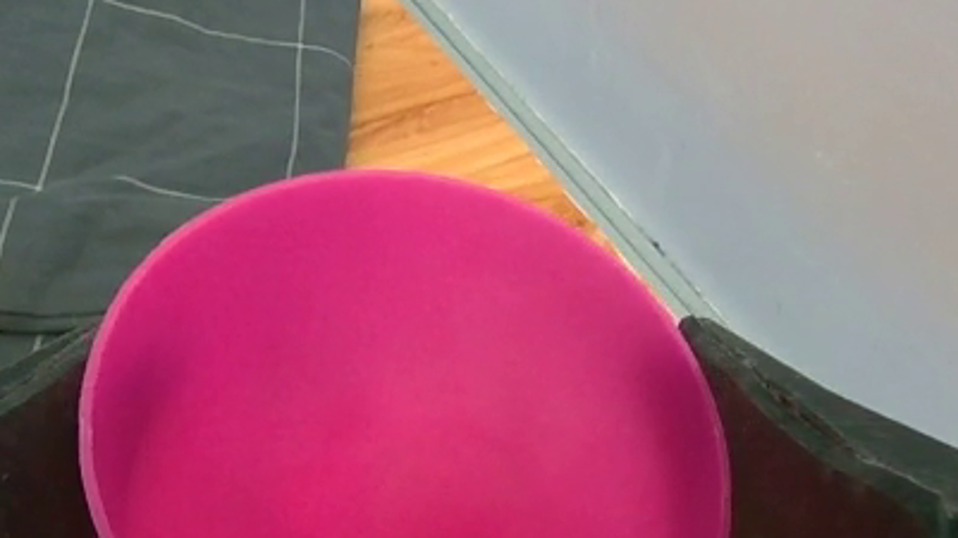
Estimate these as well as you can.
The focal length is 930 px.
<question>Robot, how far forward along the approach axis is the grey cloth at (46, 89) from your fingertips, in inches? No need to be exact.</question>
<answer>About 7 inches</answer>
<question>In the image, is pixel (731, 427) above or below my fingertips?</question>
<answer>Below</answer>
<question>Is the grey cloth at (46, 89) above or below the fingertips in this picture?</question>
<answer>Above</answer>
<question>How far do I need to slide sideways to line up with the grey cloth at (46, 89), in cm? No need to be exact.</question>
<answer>Left 14 centimeters</answer>
